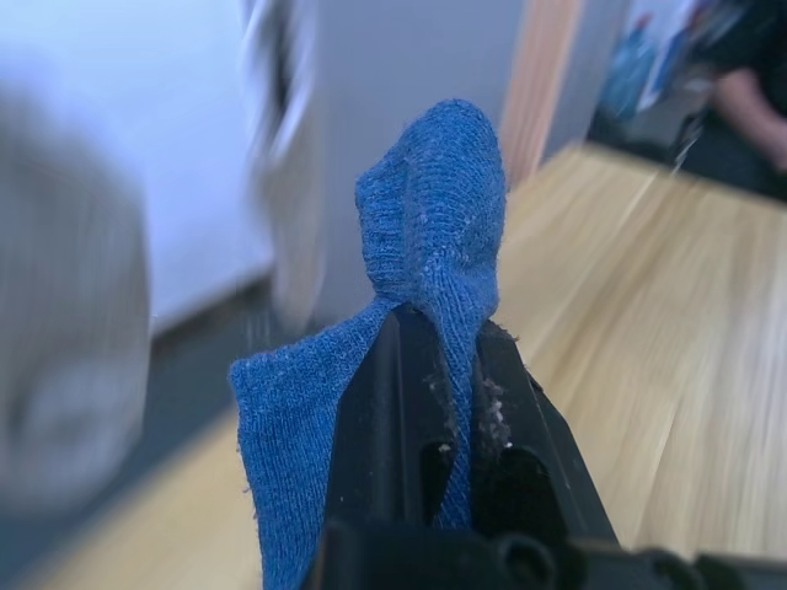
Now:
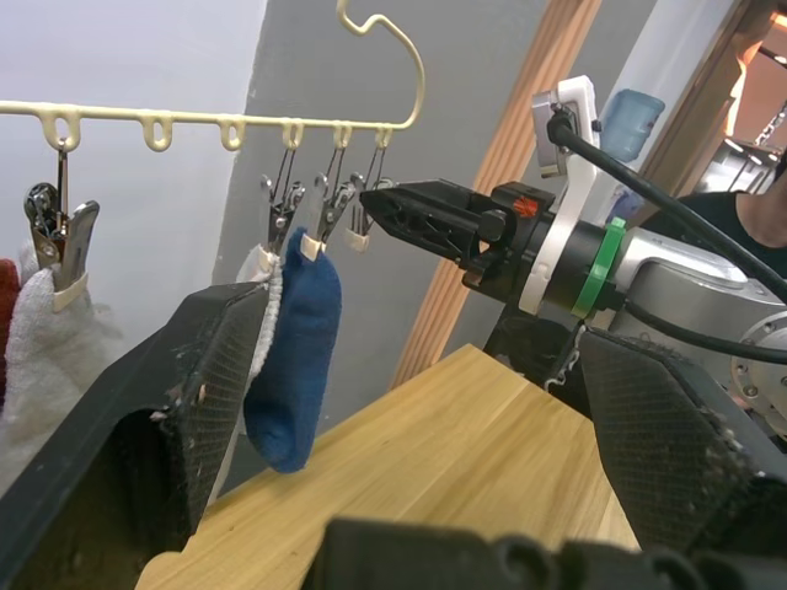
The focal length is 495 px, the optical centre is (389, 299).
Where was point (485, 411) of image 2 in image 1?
[613, 210]
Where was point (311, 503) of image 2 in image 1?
hidden
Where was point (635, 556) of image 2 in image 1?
on the gripper
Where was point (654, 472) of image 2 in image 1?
on the gripper
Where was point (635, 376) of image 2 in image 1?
on the gripper
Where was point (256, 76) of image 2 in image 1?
out of view
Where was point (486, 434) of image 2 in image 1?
[623, 234]
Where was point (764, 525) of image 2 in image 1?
on the gripper
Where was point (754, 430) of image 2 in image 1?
on the gripper
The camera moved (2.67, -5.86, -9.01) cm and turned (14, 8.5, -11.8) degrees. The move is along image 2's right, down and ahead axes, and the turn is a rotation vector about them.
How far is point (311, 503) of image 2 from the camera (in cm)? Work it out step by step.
In image 1: hidden, so can't triangulate
Depth ≈ 37.2 cm
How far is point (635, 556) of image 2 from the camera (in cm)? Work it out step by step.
In image 1: it moves with the camera, so can't triangulate
Depth ≈ 5.1 cm
